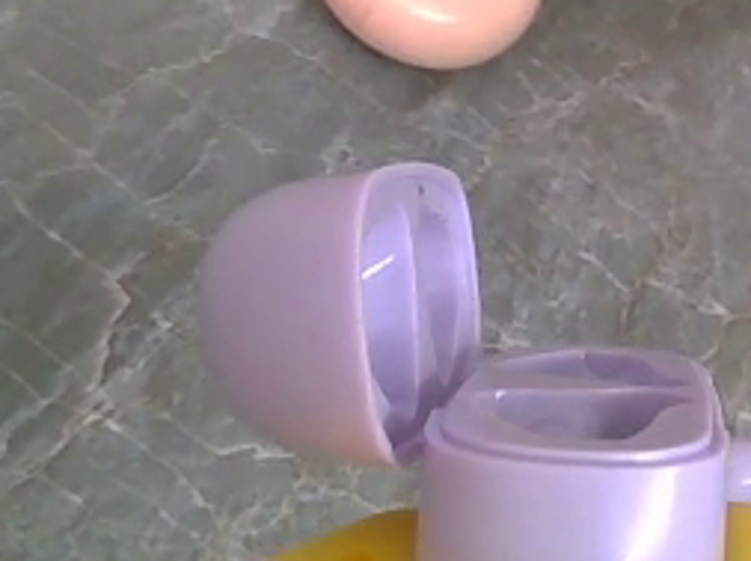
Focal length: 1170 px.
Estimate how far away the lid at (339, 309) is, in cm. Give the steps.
Physical size ≈ 1.9 cm
Endpoints: (339, 176), (339, 461)
Size in the image = 461 - 176 = 285 px
Distance from the camera = focal length × physical size / size in the image = 1170 × 1.9 / 285 = 7.8 cm
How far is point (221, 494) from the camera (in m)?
0.186
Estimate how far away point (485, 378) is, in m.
0.084
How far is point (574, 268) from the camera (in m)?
0.234
